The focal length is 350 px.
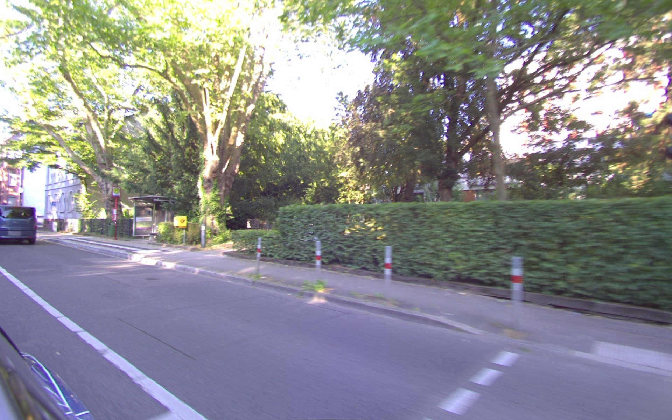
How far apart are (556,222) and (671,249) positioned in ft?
4.82

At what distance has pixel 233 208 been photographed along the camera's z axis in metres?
19.0

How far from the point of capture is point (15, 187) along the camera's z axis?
51.1 meters

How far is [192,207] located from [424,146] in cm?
1179

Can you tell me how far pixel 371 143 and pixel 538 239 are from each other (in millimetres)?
13231

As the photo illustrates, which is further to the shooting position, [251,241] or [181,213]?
[181,213]

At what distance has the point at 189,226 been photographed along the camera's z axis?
15.5 m

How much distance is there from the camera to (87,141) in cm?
2949

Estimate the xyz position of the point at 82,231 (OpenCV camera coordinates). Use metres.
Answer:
(-18.71, 1.64, 26.31)

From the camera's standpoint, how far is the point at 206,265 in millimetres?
10769

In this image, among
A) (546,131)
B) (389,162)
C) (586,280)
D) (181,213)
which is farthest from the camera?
(389,162)

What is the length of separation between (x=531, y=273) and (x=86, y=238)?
23949 millimetres

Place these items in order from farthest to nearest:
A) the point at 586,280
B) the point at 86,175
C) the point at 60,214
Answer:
the point at 60,214, the point at 86,175, the point at 586,280

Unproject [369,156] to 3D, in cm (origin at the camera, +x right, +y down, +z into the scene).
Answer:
(187, -246, 1708)

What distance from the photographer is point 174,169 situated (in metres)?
18.5

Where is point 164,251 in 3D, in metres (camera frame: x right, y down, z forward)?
(-6.71, 1.69, 14.11)

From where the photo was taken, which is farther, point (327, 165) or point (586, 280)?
point (327, 165)

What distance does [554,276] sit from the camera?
6.01 meters

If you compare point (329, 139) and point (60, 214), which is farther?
point (60, 214)

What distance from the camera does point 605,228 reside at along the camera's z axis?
5610mm

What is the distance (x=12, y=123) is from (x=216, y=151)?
23327 millimetres

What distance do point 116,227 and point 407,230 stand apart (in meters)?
19.0

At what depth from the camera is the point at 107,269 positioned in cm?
1015
